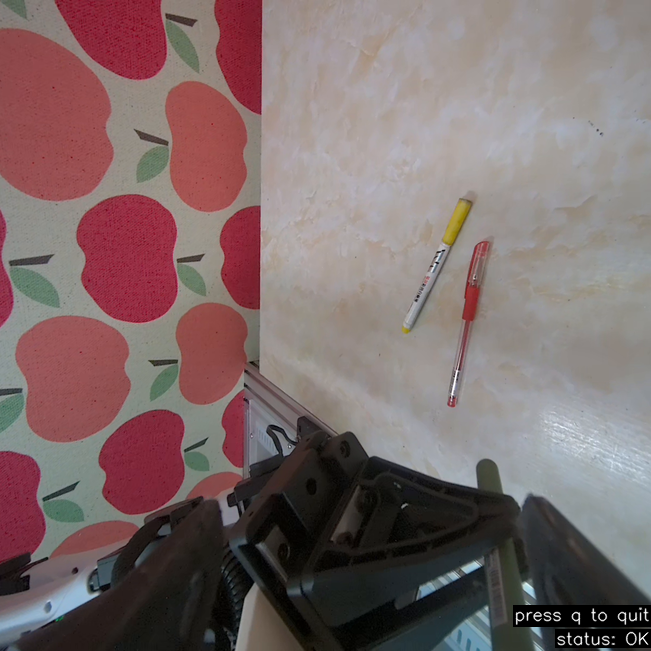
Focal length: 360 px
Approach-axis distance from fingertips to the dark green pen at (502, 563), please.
0.011 m
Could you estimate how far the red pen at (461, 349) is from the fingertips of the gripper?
0.267 m
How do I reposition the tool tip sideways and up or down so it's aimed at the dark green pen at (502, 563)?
right: 0.045 m, down: 0.038 m
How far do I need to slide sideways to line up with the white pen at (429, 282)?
right: 0.062 m
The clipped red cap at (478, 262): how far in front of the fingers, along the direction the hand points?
0.243 m
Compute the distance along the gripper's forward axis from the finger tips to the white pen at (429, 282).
0.273 m
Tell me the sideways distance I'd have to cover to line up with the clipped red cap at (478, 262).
right: 0.098 m
